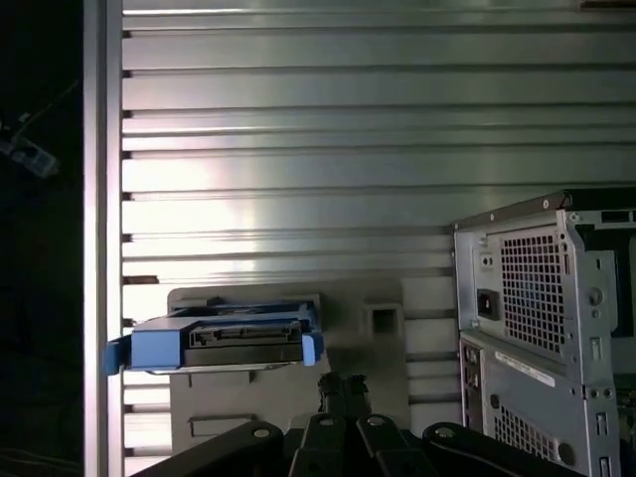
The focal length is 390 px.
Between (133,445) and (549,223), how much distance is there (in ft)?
1.279

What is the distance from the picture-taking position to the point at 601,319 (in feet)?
0.660

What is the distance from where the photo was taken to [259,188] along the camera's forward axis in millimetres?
374

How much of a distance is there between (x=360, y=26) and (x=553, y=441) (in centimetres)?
37.7

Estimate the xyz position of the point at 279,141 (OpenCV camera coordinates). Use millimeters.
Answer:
(-36, -97, 376)

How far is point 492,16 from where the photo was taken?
1.268ft

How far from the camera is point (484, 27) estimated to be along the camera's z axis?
386mm

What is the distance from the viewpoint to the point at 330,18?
1.257ft

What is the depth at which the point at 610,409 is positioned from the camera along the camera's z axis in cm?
19.9

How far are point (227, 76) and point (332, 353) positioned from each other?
282 mm

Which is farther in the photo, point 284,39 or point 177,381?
point 284,39

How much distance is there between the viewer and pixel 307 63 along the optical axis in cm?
38.0

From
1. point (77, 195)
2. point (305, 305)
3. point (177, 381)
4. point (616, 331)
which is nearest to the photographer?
point (616, 331)

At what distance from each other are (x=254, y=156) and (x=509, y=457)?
32.8cm

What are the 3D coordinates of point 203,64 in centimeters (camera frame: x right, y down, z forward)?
(-11.1, -17.3, 37.8)

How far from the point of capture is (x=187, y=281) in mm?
368

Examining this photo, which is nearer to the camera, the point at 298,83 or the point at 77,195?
the point at 298,83

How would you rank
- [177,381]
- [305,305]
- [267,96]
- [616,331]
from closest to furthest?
1. [616,331]
2. [305,305]
3. [177,381]
4. [267,96]

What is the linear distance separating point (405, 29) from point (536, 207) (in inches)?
9.69

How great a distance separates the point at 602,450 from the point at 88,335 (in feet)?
1.296

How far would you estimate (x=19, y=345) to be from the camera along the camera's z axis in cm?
113.5

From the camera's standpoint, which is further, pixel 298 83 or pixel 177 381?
pixel 298 83

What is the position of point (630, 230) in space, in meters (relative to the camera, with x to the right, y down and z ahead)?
(0.169, -0.007, 0.209)
